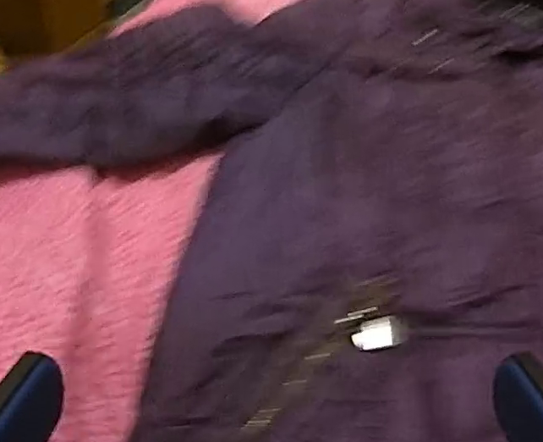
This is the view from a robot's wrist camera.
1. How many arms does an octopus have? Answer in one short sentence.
An octopus has eight arms.
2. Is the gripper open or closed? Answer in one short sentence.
The gripper is open.
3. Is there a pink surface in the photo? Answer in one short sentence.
Yes, there is a pink surface in the photo.
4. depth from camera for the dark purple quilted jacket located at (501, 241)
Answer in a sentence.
The dark purple quilted jacket located at (501, 241) is at a depth of 9.3 inches.
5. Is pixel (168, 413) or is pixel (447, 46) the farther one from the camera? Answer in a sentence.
Out of pixel (168, 413) and pixel (447, 46), the one further from the camera is pixel (447, 46).
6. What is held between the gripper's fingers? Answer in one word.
Nothing
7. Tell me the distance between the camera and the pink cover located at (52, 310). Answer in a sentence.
The camera sees the pink cover located at (52, 310) at a depth of 9.0 inches.
